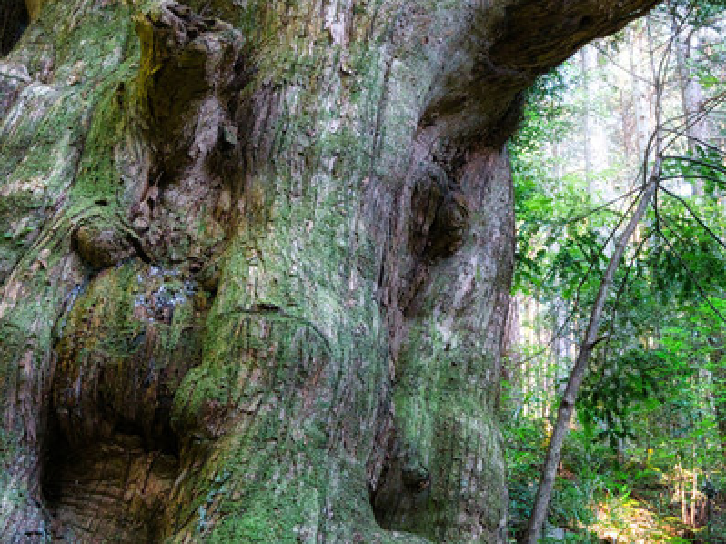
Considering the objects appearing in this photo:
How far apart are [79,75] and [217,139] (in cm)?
81

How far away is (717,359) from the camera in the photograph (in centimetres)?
744

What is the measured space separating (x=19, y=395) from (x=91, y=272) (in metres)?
0.44

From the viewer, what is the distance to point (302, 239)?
280cm

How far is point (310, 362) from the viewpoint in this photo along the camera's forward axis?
99.6 inches

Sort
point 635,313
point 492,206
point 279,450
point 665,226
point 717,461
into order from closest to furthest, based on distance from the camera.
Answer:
point 279,450 < point 492,206 < point 665,226 < point 635,313 < point 717,461

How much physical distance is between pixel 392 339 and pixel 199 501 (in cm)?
100

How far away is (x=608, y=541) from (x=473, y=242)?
13.9ft

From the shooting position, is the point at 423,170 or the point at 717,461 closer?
the point at 423,170

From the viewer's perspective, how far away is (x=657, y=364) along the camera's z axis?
14.9ft

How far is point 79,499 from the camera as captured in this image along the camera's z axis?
2.70 m

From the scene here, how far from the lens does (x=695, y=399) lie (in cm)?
747

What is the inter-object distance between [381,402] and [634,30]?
6.73 metres

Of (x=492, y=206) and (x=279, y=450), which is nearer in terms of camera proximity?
(x=279, y=450)

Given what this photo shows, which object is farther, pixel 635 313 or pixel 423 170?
pixel 635 313

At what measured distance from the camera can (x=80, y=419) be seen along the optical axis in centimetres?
269

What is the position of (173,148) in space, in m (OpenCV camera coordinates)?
(-0.65, -0.44, 3.03)

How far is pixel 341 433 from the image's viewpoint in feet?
8.31

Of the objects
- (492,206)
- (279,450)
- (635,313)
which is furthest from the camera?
(635,313)

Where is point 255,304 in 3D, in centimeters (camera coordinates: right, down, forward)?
(-31, 9, 260)

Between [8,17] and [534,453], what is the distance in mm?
4985

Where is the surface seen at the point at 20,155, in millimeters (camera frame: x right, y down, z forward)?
(-1235, -438, 3246)

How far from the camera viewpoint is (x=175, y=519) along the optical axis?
2.44 meters
